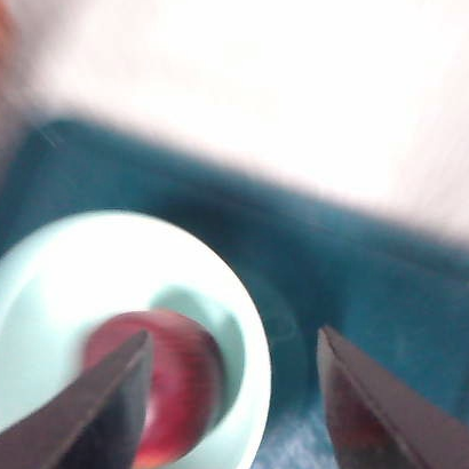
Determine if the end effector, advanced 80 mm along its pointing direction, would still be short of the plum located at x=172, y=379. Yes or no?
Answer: no
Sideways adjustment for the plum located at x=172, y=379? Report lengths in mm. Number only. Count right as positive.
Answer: -24
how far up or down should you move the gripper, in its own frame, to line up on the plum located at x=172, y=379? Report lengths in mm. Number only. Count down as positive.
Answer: 54
